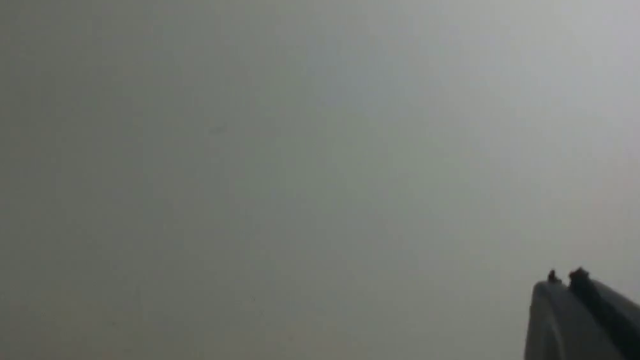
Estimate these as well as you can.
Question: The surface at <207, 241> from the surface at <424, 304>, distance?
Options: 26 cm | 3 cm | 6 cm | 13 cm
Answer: 26 cm

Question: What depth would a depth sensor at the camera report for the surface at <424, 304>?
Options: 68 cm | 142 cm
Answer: 68 cm

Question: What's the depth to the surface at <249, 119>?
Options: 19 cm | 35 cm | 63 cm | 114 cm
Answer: 63 cm

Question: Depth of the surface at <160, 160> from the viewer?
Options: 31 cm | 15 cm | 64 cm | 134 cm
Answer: 64 cm

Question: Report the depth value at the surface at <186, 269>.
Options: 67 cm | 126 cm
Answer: 67 cm

